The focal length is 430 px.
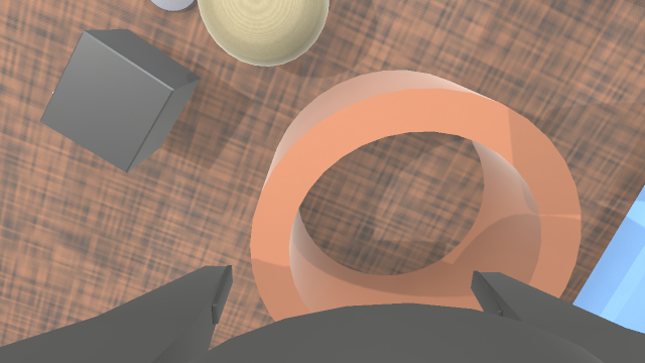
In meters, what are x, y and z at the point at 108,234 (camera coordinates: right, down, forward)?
(-0.090, 0.022, 0.181)

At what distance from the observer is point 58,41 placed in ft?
0.51

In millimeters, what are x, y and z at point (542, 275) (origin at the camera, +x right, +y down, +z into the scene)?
(68, 29, 133)

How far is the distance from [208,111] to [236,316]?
0.307 ft

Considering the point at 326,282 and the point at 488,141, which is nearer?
the point at 488,141

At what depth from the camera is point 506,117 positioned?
116mm

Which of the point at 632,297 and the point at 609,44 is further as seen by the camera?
the point at 632,297

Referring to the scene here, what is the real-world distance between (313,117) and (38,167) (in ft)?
0.39

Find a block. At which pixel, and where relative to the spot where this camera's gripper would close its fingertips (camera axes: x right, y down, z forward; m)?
(119, 97), offset (-0.070, -0.053, 0.007)

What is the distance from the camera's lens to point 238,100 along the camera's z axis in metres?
0.16

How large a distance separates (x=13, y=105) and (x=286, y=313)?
12.9 centimetres

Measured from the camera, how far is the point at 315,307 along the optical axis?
0.470ft

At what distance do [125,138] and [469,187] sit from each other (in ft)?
0.42

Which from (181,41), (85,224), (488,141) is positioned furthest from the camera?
(85,224)

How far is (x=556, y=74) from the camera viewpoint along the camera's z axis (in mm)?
159

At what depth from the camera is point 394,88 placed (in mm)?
118

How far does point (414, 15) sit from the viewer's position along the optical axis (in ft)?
0.50

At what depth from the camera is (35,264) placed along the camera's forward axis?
0.19 metres
